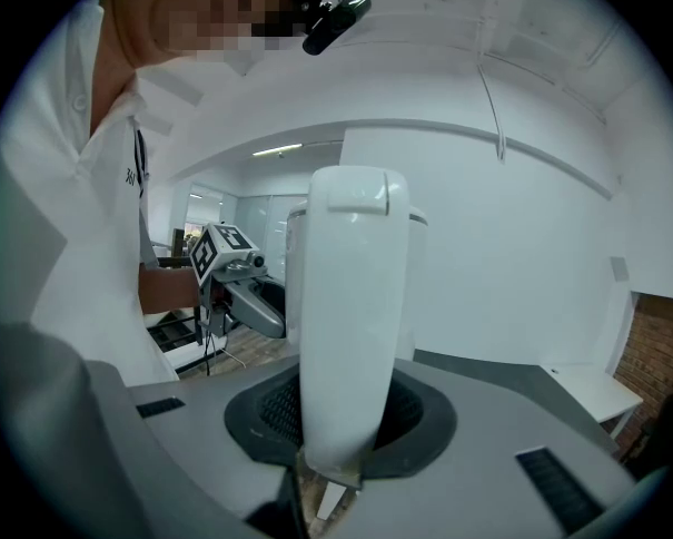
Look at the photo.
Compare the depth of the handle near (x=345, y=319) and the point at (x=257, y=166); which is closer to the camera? It's the handle near (x=345, y=319).
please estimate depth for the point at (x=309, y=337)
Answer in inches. Depth: 2.6 in.
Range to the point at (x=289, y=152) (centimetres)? Maybe 312.8 cm.
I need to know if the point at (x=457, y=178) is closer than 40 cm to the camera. Nope.
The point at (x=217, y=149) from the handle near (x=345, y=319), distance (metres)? roughly 2.289 m
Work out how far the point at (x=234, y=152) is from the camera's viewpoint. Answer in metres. I'd estimate 1.404 m.
